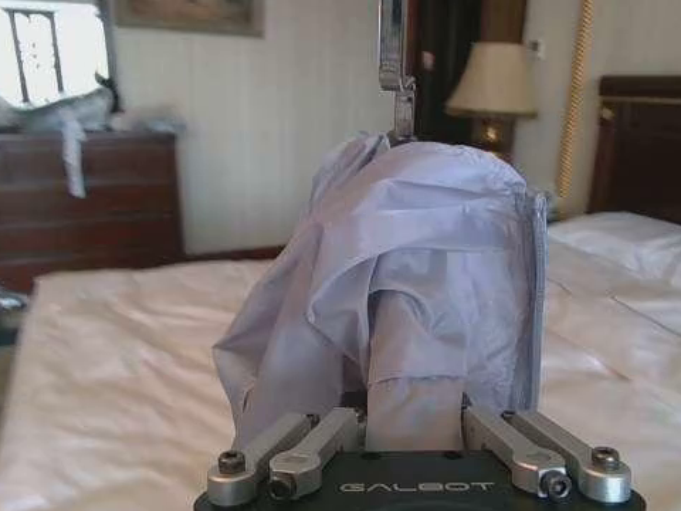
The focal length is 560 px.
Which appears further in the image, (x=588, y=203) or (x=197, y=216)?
(x=197, y=216)

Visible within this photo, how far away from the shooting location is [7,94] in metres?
2.93

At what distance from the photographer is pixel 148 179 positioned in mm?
2925

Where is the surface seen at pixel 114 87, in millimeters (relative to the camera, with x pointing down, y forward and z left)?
(-922, 3156, 1239)

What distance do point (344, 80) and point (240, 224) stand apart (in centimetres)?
116.8

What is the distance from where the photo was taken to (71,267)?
2881mm

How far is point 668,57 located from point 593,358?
1524 millimetres

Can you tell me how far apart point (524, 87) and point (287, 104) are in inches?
63.48

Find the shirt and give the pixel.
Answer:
(409, 253)

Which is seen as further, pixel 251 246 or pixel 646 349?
pixel 251 246

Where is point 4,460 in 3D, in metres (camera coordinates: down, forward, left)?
(0.296, 0.817, 0.484)

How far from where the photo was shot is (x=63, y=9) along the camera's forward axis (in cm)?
297.2

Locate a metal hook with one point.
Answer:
[397, 54]

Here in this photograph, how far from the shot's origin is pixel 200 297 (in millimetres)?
1419

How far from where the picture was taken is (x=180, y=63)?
10.821ft

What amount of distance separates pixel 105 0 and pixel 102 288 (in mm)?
2221

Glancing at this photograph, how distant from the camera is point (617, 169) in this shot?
7.389 feet

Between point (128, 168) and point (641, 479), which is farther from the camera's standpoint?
point (128, 168)

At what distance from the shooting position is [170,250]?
3.06 metres
